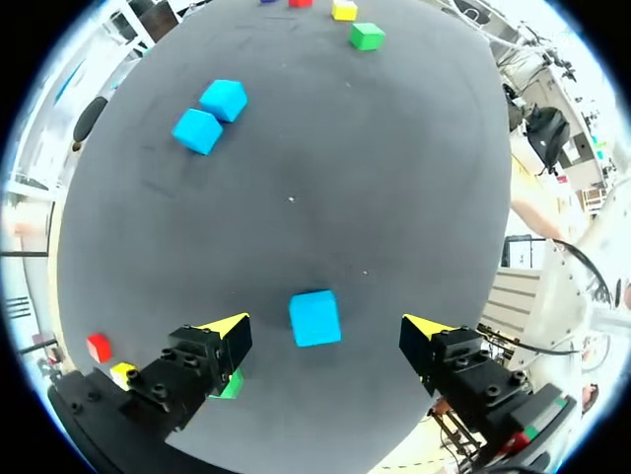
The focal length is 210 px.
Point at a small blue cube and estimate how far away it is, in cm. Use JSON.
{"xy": [315, 318], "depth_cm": 12.6}
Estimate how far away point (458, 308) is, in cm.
16.3
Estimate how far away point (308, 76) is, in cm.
16.5
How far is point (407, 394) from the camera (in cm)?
15.6
